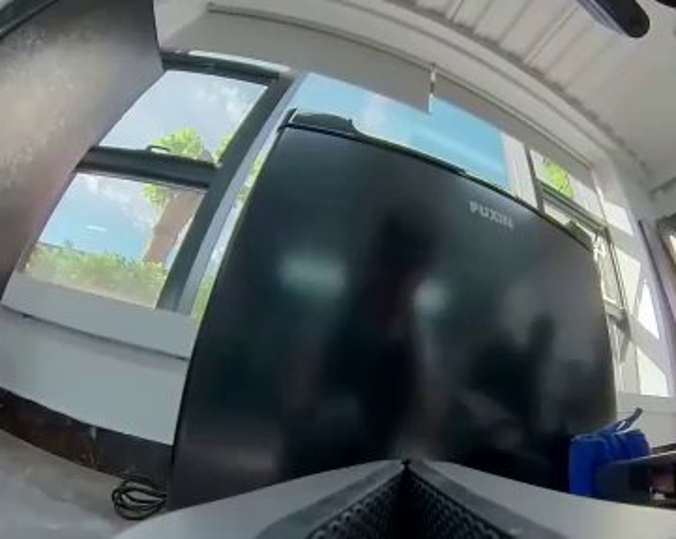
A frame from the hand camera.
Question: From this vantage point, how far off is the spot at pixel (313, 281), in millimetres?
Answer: Approximately 192 mm.

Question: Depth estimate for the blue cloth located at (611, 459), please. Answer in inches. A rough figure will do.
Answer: It's 5 in away.

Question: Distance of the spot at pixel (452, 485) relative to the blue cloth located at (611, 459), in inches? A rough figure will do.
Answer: About 8 in, straight-line.

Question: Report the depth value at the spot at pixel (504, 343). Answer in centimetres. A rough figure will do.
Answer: It's 20 cm away.

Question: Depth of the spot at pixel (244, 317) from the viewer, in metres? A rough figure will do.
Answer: I'd estimate 0.18 m.

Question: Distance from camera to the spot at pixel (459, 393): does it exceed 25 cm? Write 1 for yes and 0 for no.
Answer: 0

